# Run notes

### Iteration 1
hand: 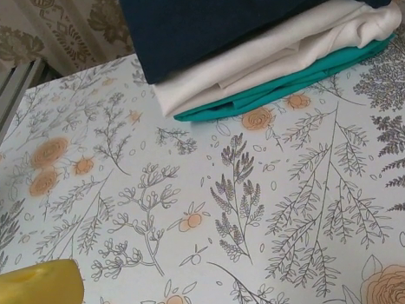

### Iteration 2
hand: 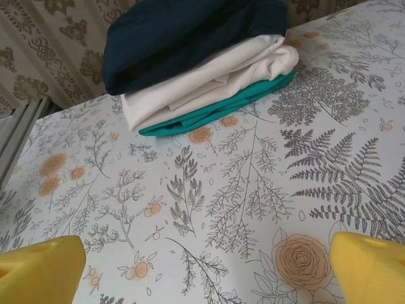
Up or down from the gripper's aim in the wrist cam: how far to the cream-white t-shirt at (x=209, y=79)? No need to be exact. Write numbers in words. up by three centimetres
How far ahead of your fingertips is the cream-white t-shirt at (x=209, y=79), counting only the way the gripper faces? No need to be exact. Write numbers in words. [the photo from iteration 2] twenty-two centimetres
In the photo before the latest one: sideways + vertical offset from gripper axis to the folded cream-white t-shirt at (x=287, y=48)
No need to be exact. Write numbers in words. right by three centimetres, then up by three centimetres
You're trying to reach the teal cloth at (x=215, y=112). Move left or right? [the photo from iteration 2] right
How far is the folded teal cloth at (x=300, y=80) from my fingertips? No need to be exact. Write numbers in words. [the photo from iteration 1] twenty-three centimetres
